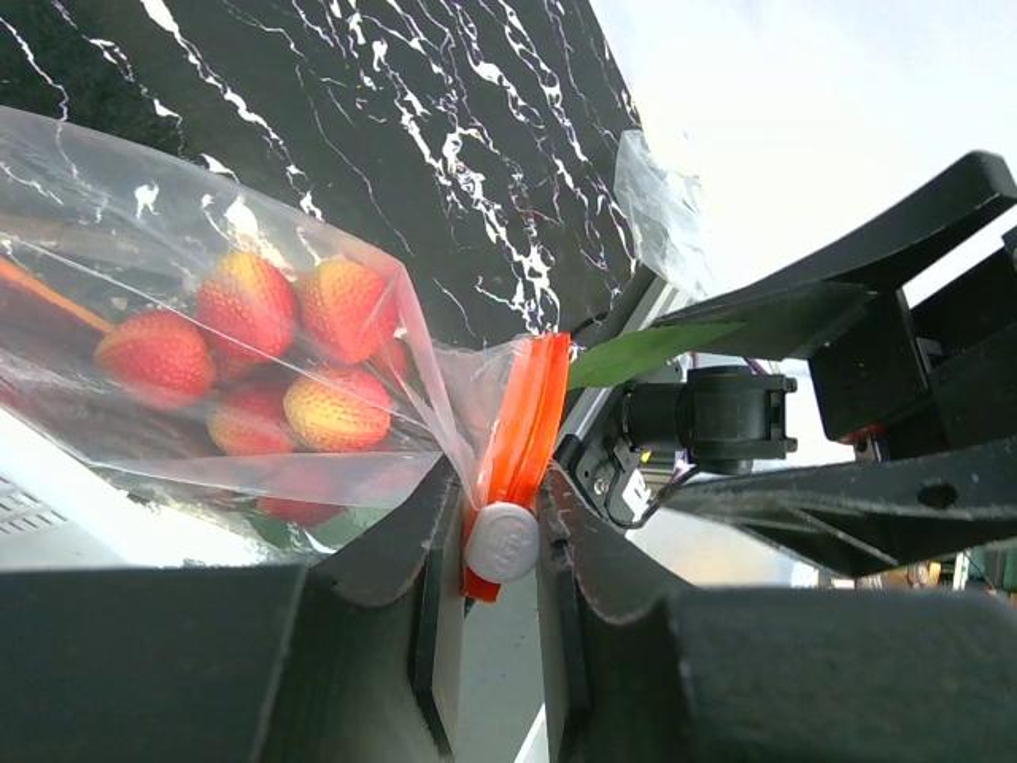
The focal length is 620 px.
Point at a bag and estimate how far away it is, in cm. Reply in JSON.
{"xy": [143, 175], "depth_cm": 29.7}
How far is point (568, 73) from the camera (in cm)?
55.2
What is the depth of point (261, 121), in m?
0.349
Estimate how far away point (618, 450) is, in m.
0.569
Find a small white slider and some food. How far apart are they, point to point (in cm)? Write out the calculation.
Small white slider: at (506, 544), depth ≈ 11.6 cm
Food: at (247, 302), depth ≈ 21.6 cm
Gap in the image plane ≈ 10.9 cm
Depth gap = 21.6 - 11.6 = 10.0 cm
Total distance = sqrt(gap in the image plane^2 + depth gap^2) = sqrt(10.9^2 + 10.0^2) = 14.8 cm
